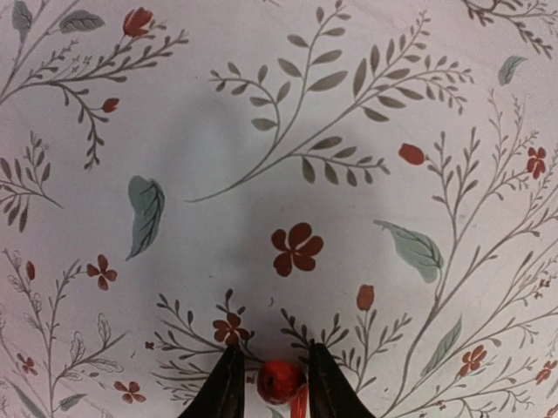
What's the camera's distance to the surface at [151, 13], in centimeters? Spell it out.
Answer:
eight centimetres
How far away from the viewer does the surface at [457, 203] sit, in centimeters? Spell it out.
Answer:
nine centimetres
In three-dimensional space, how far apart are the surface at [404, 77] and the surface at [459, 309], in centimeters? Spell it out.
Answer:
nine centimetres
